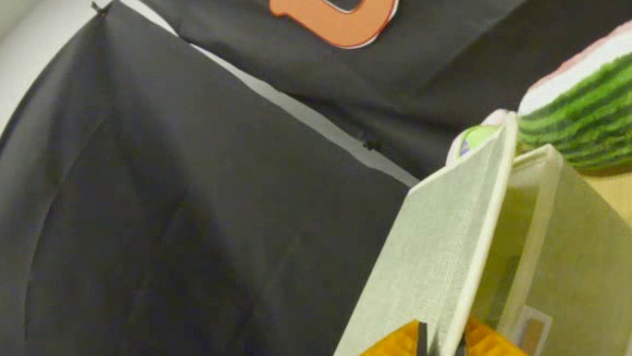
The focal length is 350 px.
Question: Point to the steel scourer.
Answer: steel scourer not found

Question: At which pixel can you see a light fabric storage box, and how far away, in cm?
Answer: (575, 285), 16 centimetres

